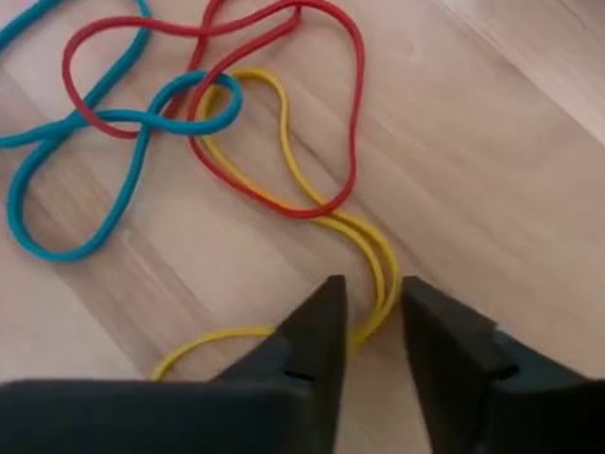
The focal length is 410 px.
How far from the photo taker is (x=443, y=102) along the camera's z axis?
11.8cm

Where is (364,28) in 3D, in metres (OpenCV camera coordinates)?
(0.019, -0.061, 0.124)

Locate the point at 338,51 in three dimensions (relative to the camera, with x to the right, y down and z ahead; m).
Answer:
(0.011, -0.053, 0.122)

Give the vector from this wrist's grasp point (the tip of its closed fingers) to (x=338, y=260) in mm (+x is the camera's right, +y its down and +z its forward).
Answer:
(-10, -11, 0)

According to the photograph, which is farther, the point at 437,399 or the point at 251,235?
the point at 251,235

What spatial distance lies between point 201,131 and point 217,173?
1.1 cm

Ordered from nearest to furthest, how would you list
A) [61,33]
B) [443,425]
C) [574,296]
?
[443,425] → [574,296] → [61,33]

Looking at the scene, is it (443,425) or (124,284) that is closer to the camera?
(443,425)

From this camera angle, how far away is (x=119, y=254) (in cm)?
11.0

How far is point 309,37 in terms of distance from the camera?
123 millimetres

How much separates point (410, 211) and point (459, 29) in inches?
2.42

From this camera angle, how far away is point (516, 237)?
10.8 centimetres

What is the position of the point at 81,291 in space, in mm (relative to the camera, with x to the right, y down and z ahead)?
(-56, 17, 108)

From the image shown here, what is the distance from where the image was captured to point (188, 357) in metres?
0.10

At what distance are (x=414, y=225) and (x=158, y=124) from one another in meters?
0.07

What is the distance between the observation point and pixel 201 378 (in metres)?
0.10

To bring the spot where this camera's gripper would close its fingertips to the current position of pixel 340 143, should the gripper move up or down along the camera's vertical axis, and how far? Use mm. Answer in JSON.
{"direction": "up", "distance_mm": 44}

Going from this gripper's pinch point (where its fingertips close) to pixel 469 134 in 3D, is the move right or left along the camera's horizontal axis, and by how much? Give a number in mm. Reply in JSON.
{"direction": "right", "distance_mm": 29}

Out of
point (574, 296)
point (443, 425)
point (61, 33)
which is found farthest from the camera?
point (61, 33)

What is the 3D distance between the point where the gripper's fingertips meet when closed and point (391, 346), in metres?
0.01

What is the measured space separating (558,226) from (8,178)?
5.95 inches

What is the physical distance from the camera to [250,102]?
0.390 feet

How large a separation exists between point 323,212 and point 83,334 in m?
0.07

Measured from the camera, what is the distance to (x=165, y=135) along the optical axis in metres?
0.12

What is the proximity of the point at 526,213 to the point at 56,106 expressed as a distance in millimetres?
135

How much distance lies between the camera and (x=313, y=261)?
0.11m

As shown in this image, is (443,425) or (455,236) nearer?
(443,425)
